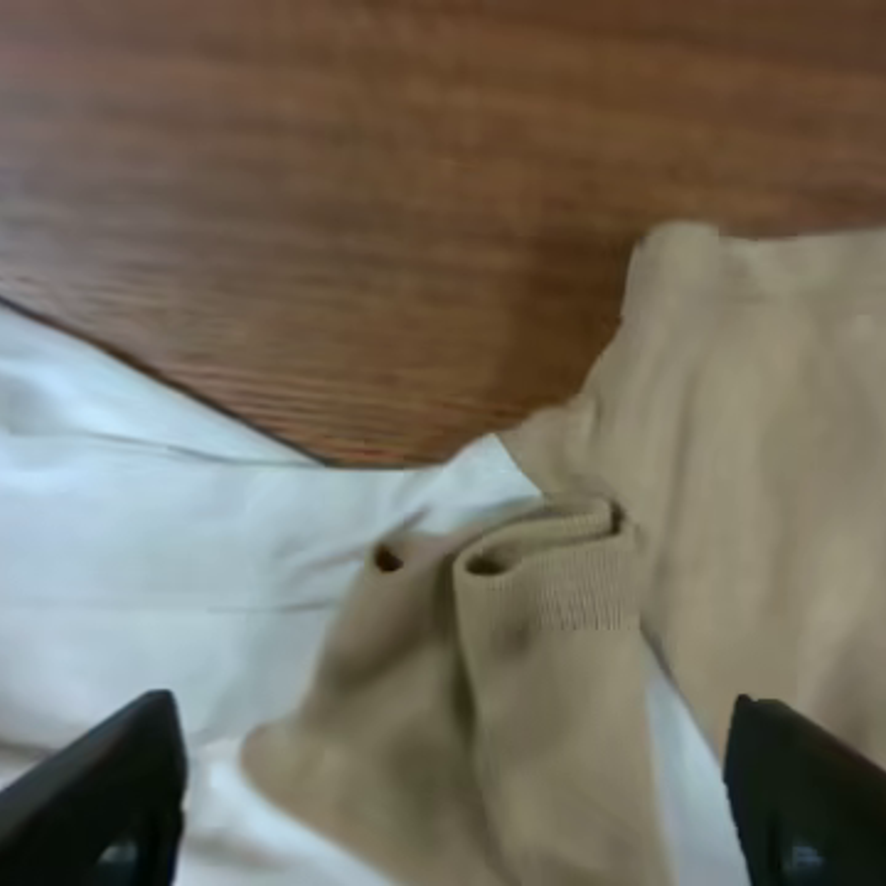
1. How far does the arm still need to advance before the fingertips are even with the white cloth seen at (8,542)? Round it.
about 2in
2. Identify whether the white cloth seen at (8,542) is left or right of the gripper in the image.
left
